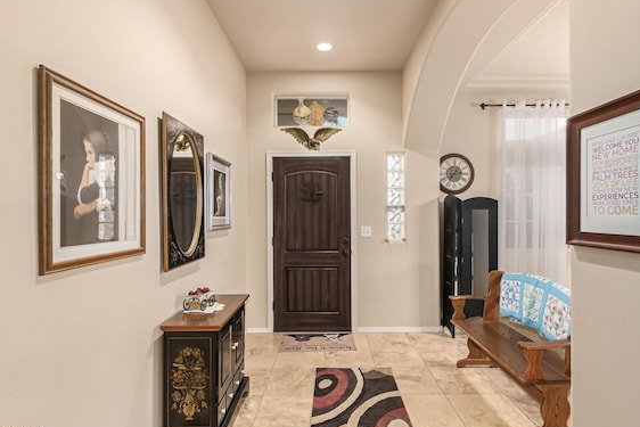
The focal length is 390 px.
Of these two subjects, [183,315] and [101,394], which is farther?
[183,315]

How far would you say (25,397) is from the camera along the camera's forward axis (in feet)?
4.04

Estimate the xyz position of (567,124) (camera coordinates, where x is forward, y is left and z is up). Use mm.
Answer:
(1414, -913, 327)

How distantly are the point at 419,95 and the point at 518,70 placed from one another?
1578 millimetres

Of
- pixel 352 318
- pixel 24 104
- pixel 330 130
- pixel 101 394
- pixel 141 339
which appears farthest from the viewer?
pixel 352 318

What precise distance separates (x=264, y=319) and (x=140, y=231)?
3012 millimetres

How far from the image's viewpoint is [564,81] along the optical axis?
4.74 metres

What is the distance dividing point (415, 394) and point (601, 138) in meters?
2.44

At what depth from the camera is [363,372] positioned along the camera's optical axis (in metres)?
3.43

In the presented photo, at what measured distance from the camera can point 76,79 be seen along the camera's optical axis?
4.87 feet

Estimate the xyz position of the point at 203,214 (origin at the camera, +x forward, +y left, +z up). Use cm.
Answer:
(285, 85, -1)

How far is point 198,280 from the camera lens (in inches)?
111

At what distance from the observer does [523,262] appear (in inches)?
196

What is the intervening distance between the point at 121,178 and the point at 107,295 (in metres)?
0.52

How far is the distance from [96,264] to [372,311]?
3.54 m

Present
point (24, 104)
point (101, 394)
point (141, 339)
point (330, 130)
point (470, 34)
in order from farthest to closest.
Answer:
1. point (330, 130)
2. point (470, 34)
3. point (141, 339)
4. point (101, 394)
5. point (24, 104)

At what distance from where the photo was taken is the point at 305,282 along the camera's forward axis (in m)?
4.67

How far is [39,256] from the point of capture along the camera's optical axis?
128 centimetres

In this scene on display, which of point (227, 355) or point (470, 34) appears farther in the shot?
point (470, 34)

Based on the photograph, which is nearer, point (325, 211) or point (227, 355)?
point (227, 355)

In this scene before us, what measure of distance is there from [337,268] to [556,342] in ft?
8.49

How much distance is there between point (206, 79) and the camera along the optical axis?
3090mm

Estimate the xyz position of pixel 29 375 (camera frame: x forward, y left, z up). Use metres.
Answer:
(1.24, 0.91, -0.51)
